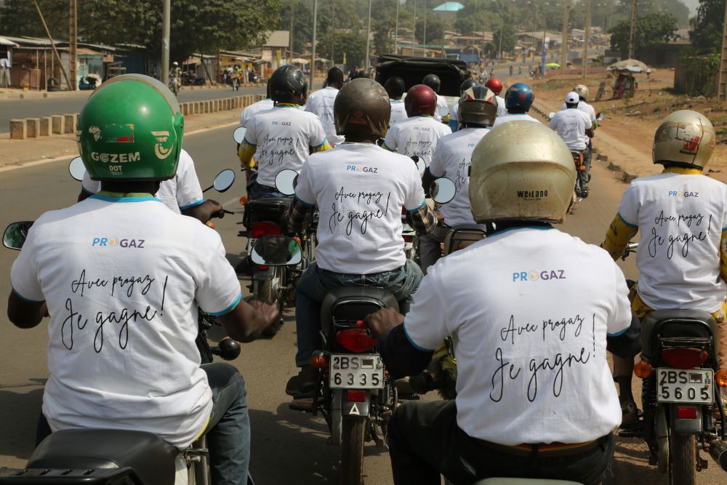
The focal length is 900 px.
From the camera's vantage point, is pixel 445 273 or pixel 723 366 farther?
pixel 723 366

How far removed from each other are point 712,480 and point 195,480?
302 centimetres

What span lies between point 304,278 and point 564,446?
239cm

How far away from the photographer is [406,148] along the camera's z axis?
8633mm

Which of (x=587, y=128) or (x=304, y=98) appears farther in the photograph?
(x=587, y=128)

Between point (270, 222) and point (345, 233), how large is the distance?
249 cm

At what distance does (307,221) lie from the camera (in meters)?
5.20

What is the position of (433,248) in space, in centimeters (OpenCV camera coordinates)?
(54, 4, 696)

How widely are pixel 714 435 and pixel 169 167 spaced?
286 centimetres

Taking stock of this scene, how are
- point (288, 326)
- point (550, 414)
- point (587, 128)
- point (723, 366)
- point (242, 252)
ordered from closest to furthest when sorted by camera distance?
1. point (550, 414)
2. point (723, 366)
3. point (288, 326)
4. point (242, 252)
5. point (587, 128)

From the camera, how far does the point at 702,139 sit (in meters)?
4.68

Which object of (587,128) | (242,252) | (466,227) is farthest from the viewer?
(587,128)

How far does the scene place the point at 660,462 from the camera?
4.32m

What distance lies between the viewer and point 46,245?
8.92 ft

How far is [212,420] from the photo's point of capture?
3.07 meters

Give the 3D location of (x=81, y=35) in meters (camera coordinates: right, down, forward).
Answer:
(-19.57, -14.34, 62.72)

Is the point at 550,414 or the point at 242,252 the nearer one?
the point at 550,414

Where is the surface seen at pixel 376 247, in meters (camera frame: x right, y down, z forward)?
(0.07, 0.03, 4.61)

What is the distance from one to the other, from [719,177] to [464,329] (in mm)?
16833

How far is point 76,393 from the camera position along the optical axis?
2.65 metres

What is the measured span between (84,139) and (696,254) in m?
3.03

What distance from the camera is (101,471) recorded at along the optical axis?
2268 millimetres

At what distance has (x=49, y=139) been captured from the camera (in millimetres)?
20734
